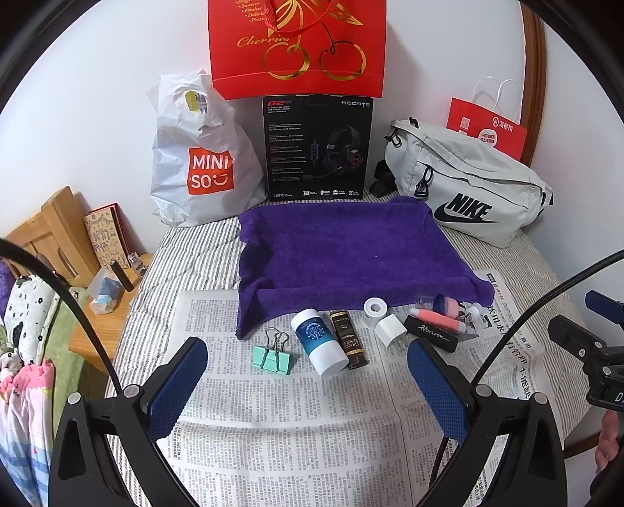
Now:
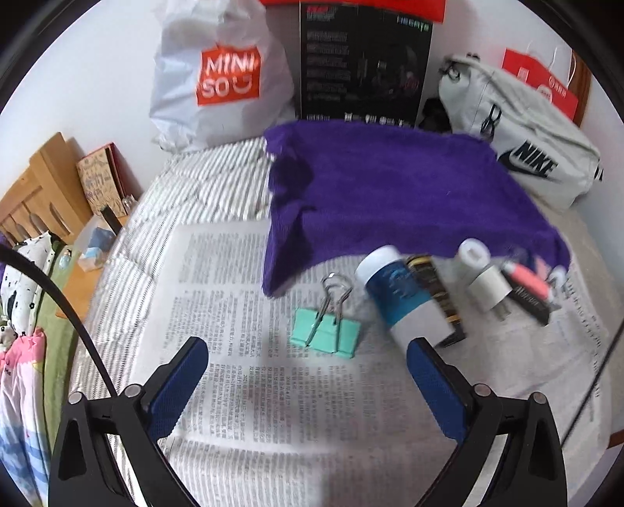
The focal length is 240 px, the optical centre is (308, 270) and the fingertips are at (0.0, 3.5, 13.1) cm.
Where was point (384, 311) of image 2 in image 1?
[305, 347]
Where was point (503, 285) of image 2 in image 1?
[398, 327]
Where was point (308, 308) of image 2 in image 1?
[262, 346]
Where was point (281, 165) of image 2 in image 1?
[248, 252]
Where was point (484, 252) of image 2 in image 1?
[383, 305]
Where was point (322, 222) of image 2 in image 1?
[270, 295]
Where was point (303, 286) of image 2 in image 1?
[261, 333]
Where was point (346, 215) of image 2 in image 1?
[289, 288]
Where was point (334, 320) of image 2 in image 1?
[274, 353]
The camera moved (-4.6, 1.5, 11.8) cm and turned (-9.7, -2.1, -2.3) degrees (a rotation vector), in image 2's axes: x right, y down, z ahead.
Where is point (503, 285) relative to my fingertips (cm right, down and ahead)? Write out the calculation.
Same point in image 1: (398, 327)
Lens distortion: too large to triangulate
Depth ≈ 15.1 cm
Right of the camera ≈ 16.3 cm
Down from the camera ≈ 1.3 cm
From the fingertips = (right, down, depth) - fingertips = (16.3, 1.3, 15.1) - (0.0, 3.5, 13.1) = (16.3, -2.2, 2.0) cm
Would the fingertips close on that exact spot? no
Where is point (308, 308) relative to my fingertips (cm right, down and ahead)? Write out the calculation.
Same point in image 1: (262, 346)
Lens distortion: small
Without the rotation = (262, 346) rotated by (9.7, 2.1, 2.3) degrees = (271, 301)
Shift in x = 271 - 308 = -37 px
Pixels from centre = 271 - 308 = -37 px
Depth = (focal length × move right - pixels from centre × move ahead) / shift = (240 × (-4.6) - (-37) × 11.8) / (-37) = (-1104 - (-436.6)) / (-37) = -667.4 / (-37) = 18.0 cm
Right of the camera = (x - centre x) × depth / focal length = (308 - 308) × 18.0 / 240 = 0.0 cm
Down from the camera = (y - centre y) × depth / focal length = (308 - 270) × 18.0 / 240 = 2.9 cm
From the fingertips = (right, down, depth) - fingertips = (0.0, 2.9, 18.0) - (0.0, 3.5, 13.1) = (0.0, -0.6, 4.9) cm
Would the fingertips close on that exact spot? no
